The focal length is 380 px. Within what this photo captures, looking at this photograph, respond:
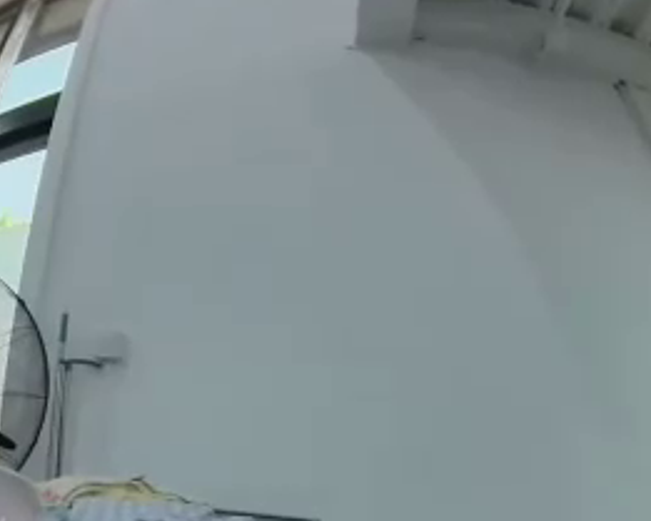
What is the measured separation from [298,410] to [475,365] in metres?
0.461

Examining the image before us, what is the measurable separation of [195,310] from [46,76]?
1916 millimetres

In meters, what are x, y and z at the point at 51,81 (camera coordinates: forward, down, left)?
(1.808, -1.138, 1.353)

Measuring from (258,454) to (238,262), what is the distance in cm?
51.1

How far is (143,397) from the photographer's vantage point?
33.40 inches

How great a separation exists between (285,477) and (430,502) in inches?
14.02

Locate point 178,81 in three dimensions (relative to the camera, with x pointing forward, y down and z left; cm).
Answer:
(136.1, -68.0, 46.7)

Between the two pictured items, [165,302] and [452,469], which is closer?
[452,469]

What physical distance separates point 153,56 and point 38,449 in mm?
1513

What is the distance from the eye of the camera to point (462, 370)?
981mm

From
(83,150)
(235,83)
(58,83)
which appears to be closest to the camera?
(83,150)

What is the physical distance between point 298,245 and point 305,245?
0.020 meters

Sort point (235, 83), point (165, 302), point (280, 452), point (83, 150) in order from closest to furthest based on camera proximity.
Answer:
point (280, 452), point (165, 302), point (83, 150), point (235, 83)

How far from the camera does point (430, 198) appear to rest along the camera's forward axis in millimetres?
1192

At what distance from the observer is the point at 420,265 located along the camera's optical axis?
1091 mm

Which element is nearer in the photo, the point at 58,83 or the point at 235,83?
the point at 235,83

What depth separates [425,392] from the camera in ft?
3.096

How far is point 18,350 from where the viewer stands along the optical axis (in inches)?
29.76

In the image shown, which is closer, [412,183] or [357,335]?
[357,335]

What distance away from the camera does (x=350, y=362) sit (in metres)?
0.952

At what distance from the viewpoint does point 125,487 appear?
41.8 cm

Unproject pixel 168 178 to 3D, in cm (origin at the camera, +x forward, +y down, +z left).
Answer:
(115.7, -27.7, 45.6)

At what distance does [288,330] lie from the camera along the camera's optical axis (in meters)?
0.972
